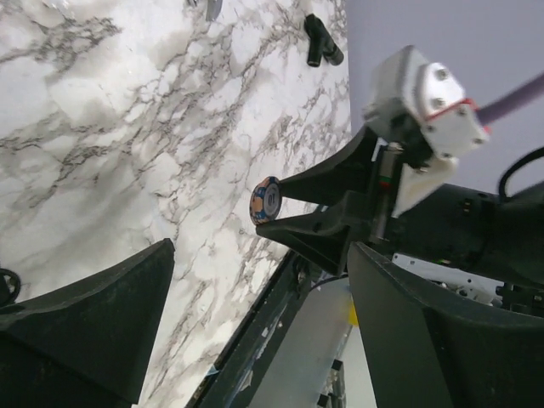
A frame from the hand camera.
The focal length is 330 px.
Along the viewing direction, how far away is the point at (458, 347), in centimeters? The point at (458, 347) sits about 6.2 cm away.
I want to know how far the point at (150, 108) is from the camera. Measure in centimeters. Around 28.2 cm.
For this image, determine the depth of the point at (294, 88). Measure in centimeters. 51.4 cm.
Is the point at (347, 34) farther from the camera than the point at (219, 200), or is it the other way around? The point at (347, 34) is further away.
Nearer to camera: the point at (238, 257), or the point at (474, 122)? The point at (474, 122) is closer.
